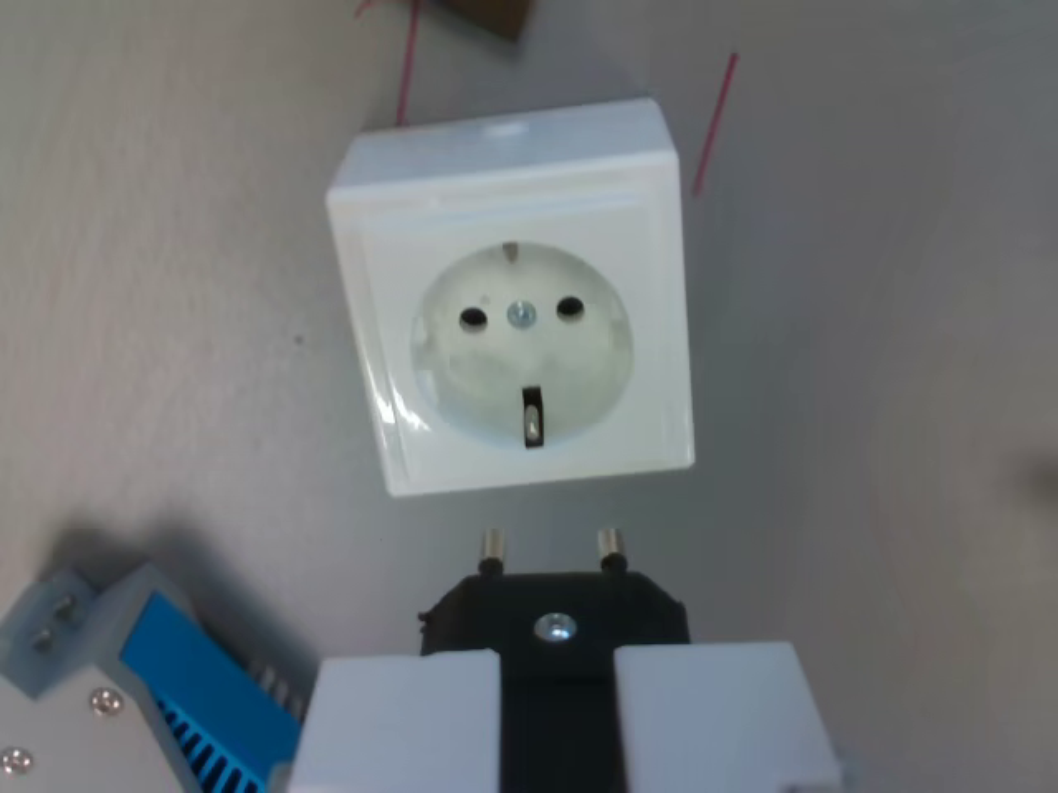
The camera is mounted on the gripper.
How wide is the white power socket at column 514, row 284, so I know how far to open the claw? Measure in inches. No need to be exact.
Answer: 2 inches
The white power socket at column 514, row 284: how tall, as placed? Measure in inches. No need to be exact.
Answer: 2 inches
